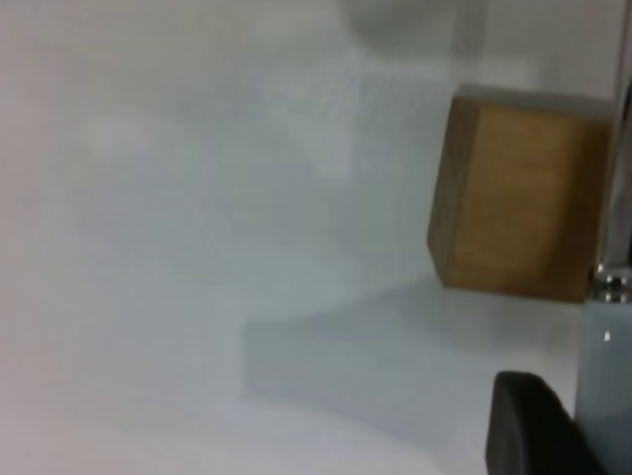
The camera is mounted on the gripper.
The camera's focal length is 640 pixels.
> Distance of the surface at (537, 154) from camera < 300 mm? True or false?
true
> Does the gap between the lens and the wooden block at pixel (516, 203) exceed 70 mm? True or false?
true
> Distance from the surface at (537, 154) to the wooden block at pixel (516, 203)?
Just about 10 mm.
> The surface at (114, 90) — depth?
The depth is 150 mm.
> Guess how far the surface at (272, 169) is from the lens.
Roughly 153 mm.
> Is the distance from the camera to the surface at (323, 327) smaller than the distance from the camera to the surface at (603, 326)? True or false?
false
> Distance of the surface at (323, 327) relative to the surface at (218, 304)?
They're about 27 mm apart.
